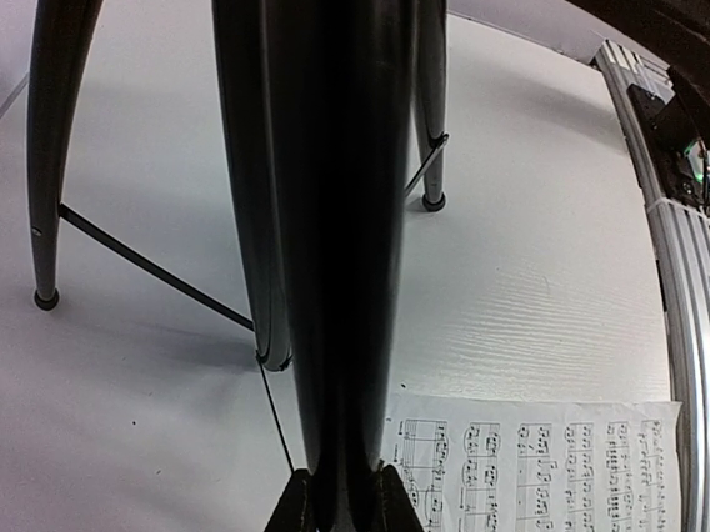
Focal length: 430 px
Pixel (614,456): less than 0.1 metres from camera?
No
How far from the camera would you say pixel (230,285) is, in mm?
Depth: 287 millimetres.
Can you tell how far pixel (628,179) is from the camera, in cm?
The camera is 41.5 centimetres from pixel (628,179).
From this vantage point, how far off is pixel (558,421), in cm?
Roughly 28.0 centimetres.
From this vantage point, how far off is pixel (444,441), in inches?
It's about 10.4 inches away.
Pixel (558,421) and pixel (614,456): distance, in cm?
The distance is about 6.5 centimetres.
